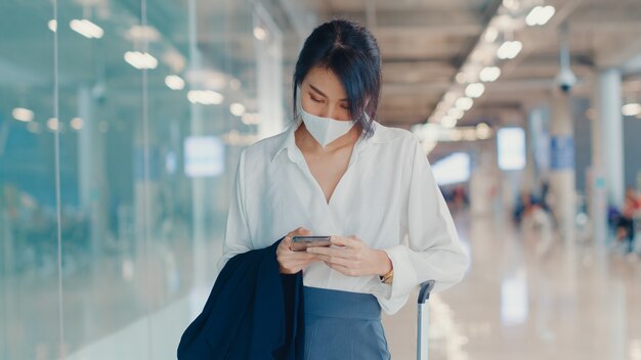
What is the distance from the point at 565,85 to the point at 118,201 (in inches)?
488

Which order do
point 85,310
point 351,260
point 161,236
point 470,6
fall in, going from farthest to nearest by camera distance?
point 470,6 → point 161,236 → point 85,310 → point 351,260

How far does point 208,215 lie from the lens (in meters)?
7.43

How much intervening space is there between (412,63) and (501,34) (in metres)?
7.60

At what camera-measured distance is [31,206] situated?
10.9 ft

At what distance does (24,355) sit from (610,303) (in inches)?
289

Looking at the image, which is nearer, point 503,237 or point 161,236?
point 161,236

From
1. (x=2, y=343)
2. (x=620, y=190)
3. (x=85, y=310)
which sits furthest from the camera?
(x=620, y=190)

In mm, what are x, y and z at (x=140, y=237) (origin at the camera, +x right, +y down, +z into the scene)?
(-1208, 389, 5211)

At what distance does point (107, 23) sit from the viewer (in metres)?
4.63

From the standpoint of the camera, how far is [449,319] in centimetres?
791

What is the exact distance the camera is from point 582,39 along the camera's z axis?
18.5 meters

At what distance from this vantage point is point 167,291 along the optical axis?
605cm

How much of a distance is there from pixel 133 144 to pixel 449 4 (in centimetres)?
1079

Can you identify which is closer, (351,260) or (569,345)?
(351,260)

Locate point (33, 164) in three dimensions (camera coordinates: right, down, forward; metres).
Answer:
(-1.23, -0.07, 3.33)

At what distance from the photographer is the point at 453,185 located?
175ft

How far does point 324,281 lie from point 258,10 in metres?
9.14

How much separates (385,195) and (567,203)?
22.6 m

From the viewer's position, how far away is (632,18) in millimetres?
15062

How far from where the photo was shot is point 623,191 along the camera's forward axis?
20.0 meters

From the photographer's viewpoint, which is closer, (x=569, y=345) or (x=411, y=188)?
(x=411, y=188)

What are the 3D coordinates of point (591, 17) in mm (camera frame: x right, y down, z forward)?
(5345, -3203, 15305)
